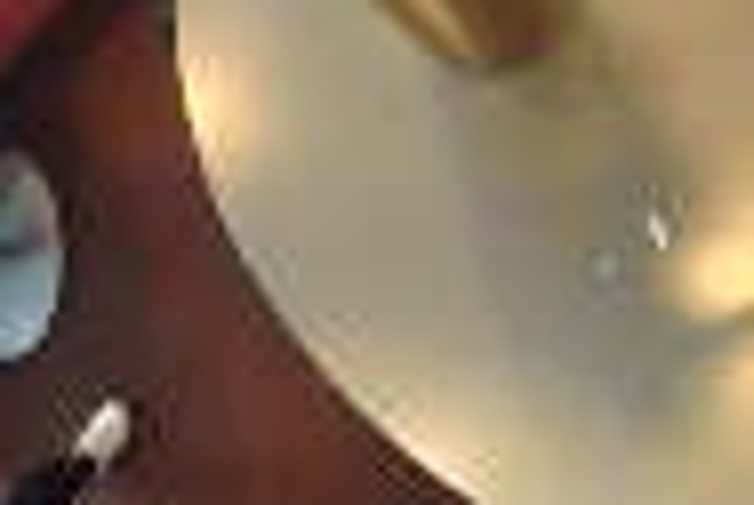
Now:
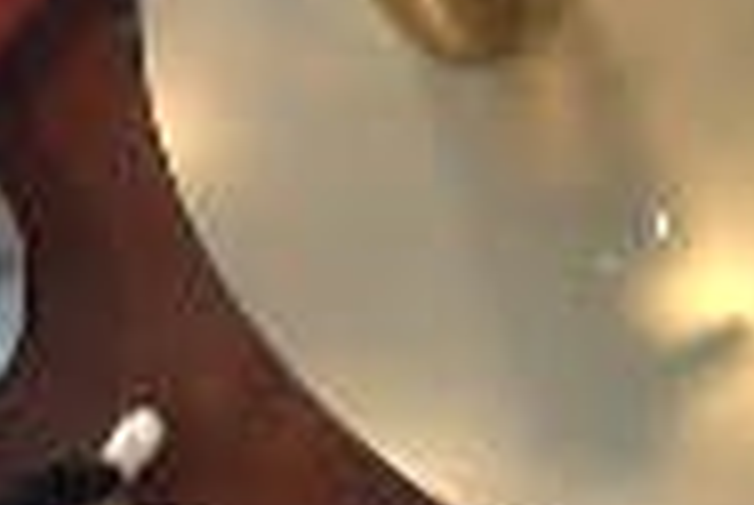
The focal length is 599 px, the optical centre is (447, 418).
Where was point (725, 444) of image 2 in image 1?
[725, 441]
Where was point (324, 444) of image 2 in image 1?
[342, 427]
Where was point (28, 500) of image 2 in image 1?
[61, 469]
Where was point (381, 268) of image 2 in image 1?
[394, 262]
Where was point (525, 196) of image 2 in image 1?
[532, 197]
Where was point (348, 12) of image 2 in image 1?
[368, 15]
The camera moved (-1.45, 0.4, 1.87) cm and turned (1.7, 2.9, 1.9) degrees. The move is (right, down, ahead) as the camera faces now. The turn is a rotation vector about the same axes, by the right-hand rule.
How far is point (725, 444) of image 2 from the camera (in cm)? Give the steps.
Same point in image 1: (725, 441)
Lens distortion: too large to triangulate
Estimated depth ≈ 31.7 cm
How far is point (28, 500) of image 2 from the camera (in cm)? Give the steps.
Same point in image 1: (61, 469)
Lens distortion: too large to triangulate
Estimated depth ≈ 104.4 cm
